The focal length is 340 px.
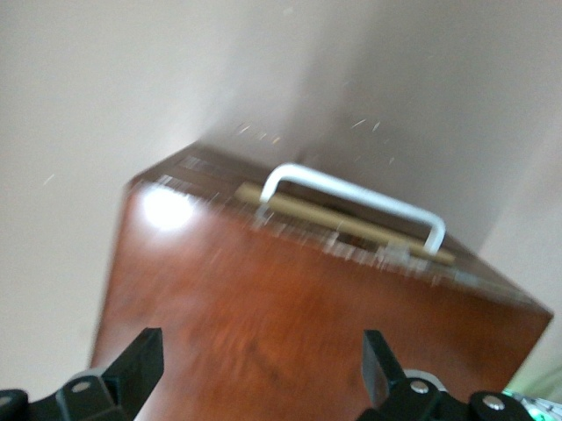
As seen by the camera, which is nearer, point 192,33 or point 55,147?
point 192,33

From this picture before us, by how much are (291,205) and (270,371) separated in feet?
0.442

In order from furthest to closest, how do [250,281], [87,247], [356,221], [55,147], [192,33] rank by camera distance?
[87,247]
[55,147]
[192,33]
[356,221]
[250,281]

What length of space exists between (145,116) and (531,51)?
467 millimetres

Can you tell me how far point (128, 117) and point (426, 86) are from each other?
359 millimetres

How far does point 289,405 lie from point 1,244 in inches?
16.65

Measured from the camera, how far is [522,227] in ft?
1.550

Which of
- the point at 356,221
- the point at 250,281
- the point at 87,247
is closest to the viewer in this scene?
the point at 250,281

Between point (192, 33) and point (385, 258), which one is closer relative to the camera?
point (385, 258)

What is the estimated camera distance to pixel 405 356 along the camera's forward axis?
0.905ft

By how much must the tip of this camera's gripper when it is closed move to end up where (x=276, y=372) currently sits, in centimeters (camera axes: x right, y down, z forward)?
(0.4, 6.4, 10.7)

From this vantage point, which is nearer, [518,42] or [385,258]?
[385,258]

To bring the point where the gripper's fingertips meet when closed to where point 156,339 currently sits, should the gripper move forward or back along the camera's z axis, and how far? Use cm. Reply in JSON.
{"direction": "back", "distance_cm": 2.0}

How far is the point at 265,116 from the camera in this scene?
0.409 metres

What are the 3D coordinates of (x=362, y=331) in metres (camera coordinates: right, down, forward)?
(0.061, 0.091, 0.264)

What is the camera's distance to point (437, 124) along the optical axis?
1.389 ft

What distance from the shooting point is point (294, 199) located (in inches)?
12.00

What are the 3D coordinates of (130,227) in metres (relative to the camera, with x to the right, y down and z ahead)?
(-0.103, 0.009, 0.228)

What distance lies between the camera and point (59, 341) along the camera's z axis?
1.600ft

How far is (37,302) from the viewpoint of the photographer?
18.40 inches

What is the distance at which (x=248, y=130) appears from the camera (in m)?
0.413

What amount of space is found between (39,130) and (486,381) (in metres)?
0.538

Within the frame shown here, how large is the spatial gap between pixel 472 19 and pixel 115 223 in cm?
49.9

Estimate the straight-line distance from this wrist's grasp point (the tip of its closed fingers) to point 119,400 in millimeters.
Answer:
67

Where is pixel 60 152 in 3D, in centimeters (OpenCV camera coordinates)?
(-27.2, -7.6, 41.0)

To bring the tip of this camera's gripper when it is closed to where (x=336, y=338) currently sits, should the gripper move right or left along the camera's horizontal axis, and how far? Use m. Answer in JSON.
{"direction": "right", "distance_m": 0.052}

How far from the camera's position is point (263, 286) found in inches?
9.71
